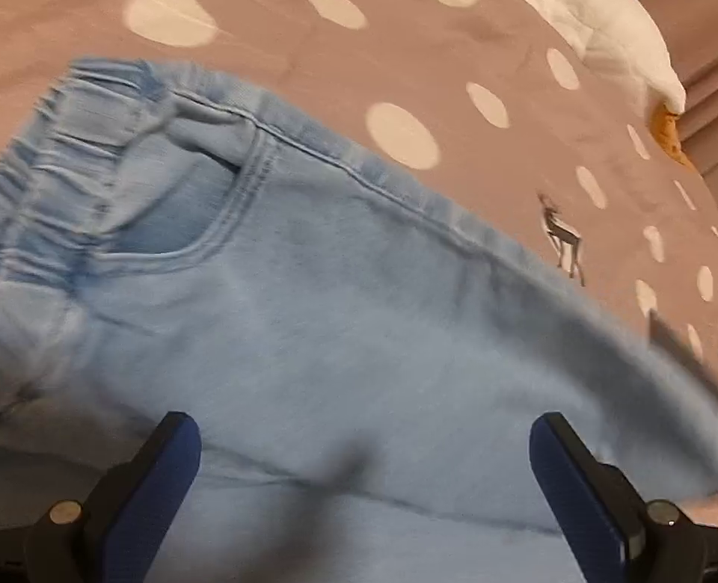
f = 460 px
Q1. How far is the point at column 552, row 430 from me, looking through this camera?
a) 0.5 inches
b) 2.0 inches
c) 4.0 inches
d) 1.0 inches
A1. c) 4.0 inches

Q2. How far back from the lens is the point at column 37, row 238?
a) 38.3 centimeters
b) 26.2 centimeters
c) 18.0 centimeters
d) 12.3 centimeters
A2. d) 12.3 centimeters

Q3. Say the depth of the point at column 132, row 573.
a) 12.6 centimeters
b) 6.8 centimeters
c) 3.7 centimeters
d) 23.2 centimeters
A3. b) 6.8 centimeters

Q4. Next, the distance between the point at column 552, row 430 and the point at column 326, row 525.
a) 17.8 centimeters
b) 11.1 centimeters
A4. b) 11.1 centimeters

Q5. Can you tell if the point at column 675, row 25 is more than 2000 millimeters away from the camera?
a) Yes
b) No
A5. b) No

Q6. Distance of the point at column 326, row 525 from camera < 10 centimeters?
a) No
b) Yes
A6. a) No

